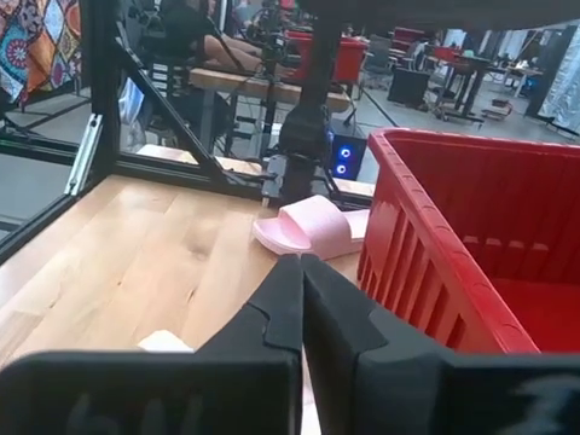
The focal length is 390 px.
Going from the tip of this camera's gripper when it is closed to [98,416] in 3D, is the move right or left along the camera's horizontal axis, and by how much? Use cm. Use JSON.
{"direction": "left", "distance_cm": 2.0}

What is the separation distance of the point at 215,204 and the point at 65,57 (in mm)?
3843

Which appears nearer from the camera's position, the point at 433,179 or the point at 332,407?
the point at 332,407

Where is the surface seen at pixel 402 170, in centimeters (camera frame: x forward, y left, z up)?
(37.8, -10.6, 4.4)

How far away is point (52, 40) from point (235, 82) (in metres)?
2.50

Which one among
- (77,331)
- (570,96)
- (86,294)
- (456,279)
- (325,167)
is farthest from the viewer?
(570,96)

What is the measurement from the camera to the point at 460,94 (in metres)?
5.47

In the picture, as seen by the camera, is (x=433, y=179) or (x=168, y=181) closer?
(x=433, y=179)

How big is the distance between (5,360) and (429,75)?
232.24 inches

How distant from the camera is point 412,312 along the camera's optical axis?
1.083ft

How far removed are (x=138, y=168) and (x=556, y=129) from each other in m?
6.35

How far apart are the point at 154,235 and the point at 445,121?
17.657 feet

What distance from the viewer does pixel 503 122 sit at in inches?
221.87

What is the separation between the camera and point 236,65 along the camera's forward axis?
2.14 meters

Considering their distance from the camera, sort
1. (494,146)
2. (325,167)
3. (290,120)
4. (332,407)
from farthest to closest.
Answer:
(325,167) → (290,120) → (494,146) → (332,407)

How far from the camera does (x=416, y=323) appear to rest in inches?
12.70

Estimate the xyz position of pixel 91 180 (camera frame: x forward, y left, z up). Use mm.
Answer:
(652, 346, 64)

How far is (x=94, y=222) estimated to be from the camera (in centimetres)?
55.8

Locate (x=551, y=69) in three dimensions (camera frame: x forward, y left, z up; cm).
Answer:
(565.0, -362.8, 206.3)

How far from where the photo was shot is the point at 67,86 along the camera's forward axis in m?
3.69

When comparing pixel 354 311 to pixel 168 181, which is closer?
pixel 354 311

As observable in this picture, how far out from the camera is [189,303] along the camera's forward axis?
0.45m

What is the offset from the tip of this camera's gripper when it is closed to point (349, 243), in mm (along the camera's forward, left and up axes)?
(496, -87, -21)

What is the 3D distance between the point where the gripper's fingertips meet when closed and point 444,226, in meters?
0.20

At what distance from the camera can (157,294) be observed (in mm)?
453

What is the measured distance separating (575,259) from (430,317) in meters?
0.42

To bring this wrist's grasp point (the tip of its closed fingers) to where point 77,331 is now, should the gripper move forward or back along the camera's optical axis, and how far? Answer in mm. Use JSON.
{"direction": "forward", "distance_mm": 269}
